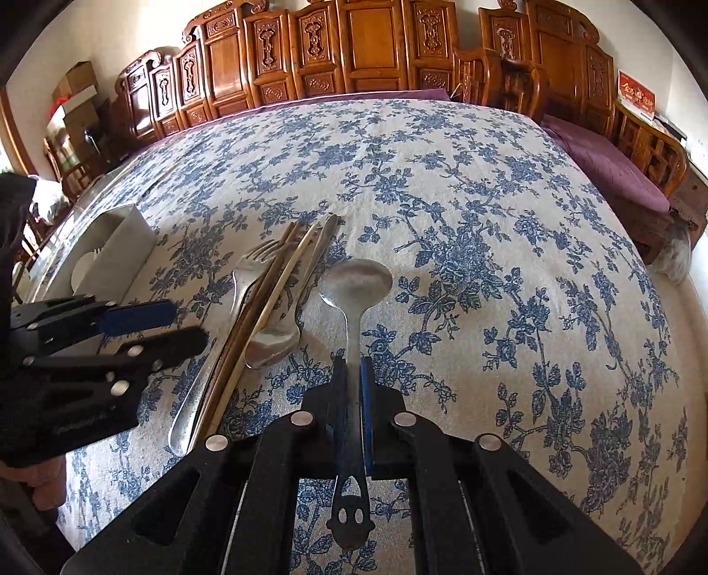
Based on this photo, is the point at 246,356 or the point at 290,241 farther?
the point at 290,241

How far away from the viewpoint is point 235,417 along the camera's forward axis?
13.7 cm

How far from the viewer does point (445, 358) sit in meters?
0.144

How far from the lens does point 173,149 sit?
0.483 metres

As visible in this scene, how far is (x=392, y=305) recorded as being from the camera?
16.9 centimetres

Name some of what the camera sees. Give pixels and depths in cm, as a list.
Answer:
- metal spoon (356, 279): 15.8 cm
- table (487, 221): 20.4 cm
- metal fork (248, 270): 17.8 cm

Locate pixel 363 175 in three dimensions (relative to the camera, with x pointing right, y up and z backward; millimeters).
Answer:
(11, 127, -261)

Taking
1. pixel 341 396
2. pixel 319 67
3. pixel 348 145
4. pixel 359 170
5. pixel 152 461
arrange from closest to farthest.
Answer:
pixel 341 396, pixel 152 461, pixel 359 170, pixel 348 145, pixel 319 67

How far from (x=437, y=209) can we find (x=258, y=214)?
16.6 cm

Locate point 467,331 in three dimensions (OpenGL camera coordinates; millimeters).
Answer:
(69, -20, -152)

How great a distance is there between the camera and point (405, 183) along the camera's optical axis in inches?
9.67

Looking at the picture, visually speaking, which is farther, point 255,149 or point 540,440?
point 255,149

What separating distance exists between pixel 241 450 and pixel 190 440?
0.306 ft

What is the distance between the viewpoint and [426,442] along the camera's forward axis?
0.067 m

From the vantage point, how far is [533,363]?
0.133m

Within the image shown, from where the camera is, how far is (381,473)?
0.216ft

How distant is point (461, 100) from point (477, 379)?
999mm

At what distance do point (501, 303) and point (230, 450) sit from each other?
16.8 centimetres
